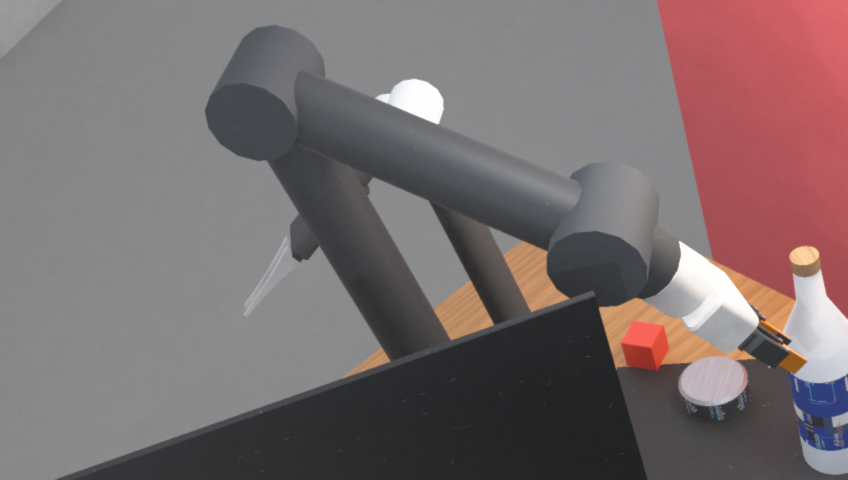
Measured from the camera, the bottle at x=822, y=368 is one hundred fifty-nine centimetres away.
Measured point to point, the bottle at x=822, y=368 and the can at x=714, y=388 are twenty-three centimetres apart.
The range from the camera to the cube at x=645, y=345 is one hundred eighty-nine centimetres.
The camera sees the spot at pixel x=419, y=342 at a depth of one hundred sixty-two centimetres.
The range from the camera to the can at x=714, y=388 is one hundred eighty centimetres.
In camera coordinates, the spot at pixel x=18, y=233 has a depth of four hundred forty centimetres.
